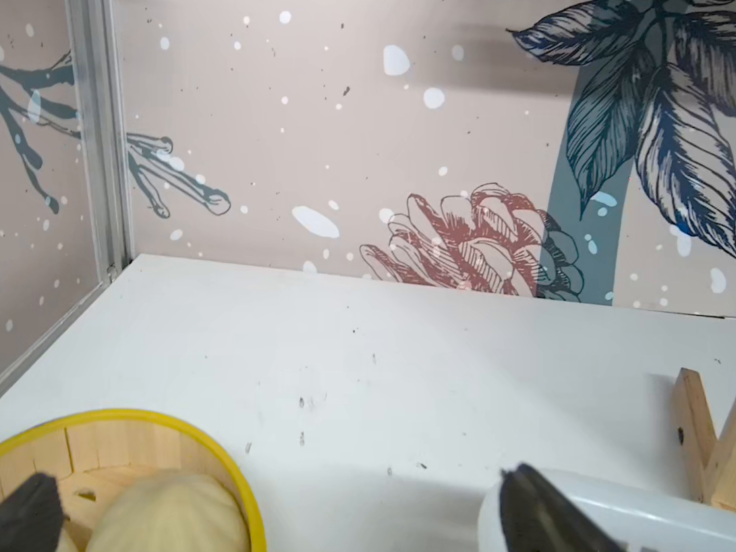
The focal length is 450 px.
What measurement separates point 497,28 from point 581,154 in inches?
6.73

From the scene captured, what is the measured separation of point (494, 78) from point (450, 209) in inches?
5.85

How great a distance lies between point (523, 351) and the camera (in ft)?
1.596

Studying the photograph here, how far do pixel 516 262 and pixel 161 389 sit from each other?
17.71 inches

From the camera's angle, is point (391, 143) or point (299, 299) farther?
point (391, 143)

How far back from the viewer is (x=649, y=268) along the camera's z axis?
636 millimetres

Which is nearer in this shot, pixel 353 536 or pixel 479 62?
pixel 353 536

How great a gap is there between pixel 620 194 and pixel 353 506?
0.483 meters

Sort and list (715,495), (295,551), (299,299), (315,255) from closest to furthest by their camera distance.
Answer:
(295,551) → (715,495) → (299,299) → (315,255)

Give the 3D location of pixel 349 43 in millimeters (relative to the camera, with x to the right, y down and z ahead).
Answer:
(-23, -250, 509)

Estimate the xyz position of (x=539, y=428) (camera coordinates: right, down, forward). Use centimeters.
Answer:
(12.4, 10.7, 39.8)

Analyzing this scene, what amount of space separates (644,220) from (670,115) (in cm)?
11.4

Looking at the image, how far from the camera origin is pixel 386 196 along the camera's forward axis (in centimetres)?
58.3

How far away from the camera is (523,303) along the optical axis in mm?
571

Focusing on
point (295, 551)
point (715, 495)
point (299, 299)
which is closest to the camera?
point (295, 551)

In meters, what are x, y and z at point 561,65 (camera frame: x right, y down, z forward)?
(0.207, -0.222, 0.544)

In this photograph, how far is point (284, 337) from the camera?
1.457 feet

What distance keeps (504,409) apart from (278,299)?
23.7 centimetres

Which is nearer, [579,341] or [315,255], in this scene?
[579,341]

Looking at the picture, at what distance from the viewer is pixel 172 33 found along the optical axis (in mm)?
479

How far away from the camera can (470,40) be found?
0.523 m

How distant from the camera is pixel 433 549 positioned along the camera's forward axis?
293mm

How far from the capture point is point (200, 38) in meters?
0.486
